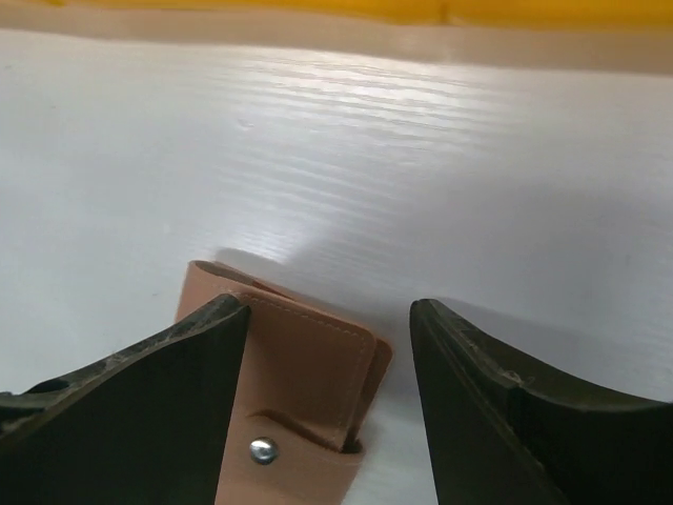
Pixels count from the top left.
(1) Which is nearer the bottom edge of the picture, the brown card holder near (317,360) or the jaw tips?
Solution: the brown card holder near (317,360)
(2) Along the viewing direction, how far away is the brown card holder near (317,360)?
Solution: ~15.7 cm
